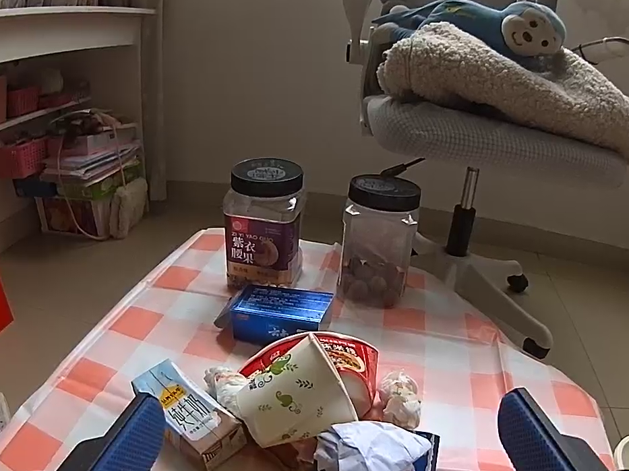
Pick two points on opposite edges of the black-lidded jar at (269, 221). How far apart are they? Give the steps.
Physical size ≈ 9.6 cm
Edge pixels: (225, 221), (300, 222)
Size in the image = sqrt((300 - 225)^2 + (222 - 221)^2) = 75 px
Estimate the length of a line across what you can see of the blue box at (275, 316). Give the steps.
Physical size ≈ 11.6 cm
Edge pixels: (224, 311), (323, 321)
Size in the image = sqrt((323 - 224)^2 + (321 - 311)^2) = 100 px
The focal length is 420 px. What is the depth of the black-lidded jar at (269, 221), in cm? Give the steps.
Distance from the camera = focal length * physical size / size in the image = 420 * 9.6 / 75 = 53.8 cm
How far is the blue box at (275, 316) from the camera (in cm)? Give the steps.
Distance from the camera = focal length * physical size / size in the image = 420 * 11.6 / 100 = 48.7 cm
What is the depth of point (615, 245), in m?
1.314
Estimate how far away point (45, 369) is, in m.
0.733
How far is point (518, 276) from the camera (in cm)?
112.5
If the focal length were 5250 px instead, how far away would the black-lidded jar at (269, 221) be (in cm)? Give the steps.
Distance from the camera = focal length * physical size / size in the image = 5250 * 9.6 / 75 = 672.0 cm
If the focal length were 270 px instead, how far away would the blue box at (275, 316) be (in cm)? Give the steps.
Distance from the camera = focal length * physical size / size in the image = 270 * 11.6 / 100 = 31.3 cm
